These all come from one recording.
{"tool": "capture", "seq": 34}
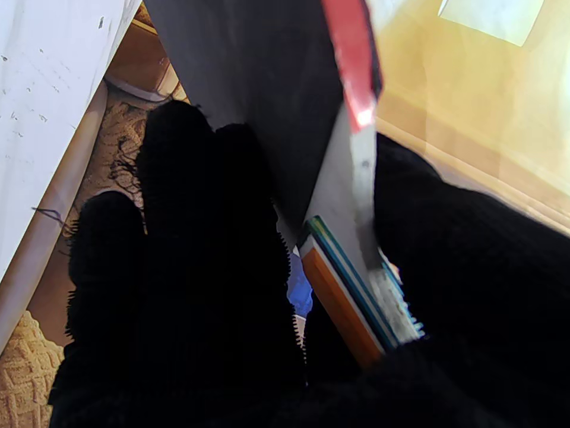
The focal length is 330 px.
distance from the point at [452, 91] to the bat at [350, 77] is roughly 59.4 centimeters
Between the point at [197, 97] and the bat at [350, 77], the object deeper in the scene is the point at [197, 97].
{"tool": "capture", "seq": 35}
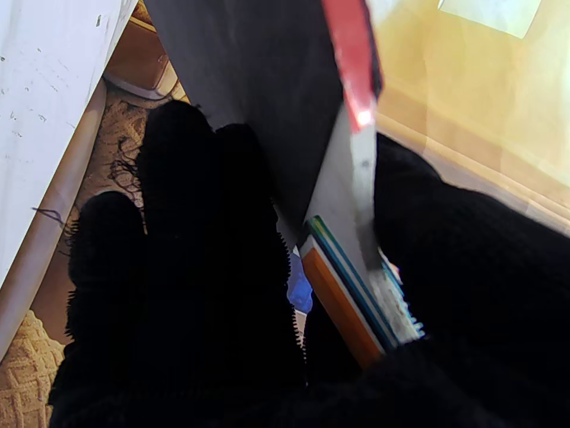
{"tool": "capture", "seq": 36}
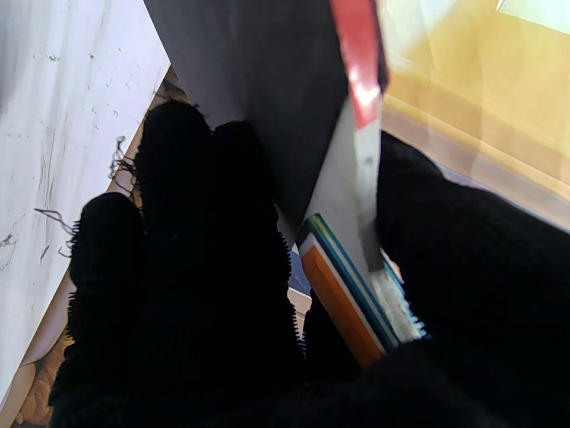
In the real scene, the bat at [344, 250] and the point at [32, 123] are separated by 25.4 centimeters, point to point.
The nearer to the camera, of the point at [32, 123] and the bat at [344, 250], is the bat at [344, 250].
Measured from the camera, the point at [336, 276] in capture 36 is 8.8 centimeters away.
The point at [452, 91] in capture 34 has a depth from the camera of 56.1 centimeters.
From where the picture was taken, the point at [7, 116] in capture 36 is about 19.7 centimeters away.
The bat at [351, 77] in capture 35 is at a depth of 6.0 centimeters.
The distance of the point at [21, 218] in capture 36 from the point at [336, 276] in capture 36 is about 29.0 centimeters.
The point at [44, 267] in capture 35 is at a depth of 45.5 centimeters.
